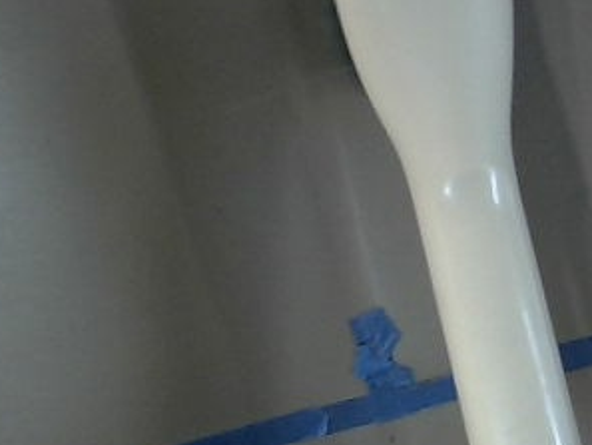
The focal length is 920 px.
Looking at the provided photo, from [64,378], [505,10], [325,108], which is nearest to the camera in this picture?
[505,10]

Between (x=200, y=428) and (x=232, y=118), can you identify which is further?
(x=200, y=428)

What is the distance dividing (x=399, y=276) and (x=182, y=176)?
6.8 cm

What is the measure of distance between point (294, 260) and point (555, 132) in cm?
8.1

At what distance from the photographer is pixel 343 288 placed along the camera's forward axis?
0.266m

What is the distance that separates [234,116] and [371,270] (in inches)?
2.31

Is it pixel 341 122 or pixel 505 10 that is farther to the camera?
pixel 341 122

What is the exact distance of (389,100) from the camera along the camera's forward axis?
7.80 inches

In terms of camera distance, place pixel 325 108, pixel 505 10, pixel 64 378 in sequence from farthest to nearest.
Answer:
pixel 64 378, pixel 325 108, pixel 505 10

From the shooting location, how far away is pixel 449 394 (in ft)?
0.905

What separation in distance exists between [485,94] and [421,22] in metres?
0.021

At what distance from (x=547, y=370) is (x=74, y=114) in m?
0.139

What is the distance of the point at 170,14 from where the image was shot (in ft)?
0.801

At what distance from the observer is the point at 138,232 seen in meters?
0.260

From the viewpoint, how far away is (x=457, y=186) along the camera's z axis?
198 mm

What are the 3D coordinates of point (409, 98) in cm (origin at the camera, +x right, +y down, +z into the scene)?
(2.4, -2.6, 19.7)

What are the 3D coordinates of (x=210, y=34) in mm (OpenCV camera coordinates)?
(-22, -49, 246)

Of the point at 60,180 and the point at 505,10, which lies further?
the point at 60,180

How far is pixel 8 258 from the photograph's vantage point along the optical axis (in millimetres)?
262

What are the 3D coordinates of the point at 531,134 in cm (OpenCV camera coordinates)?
(6.5, -2.4, 25.5)

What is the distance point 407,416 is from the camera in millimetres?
278

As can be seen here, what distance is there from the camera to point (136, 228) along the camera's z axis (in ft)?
0.853
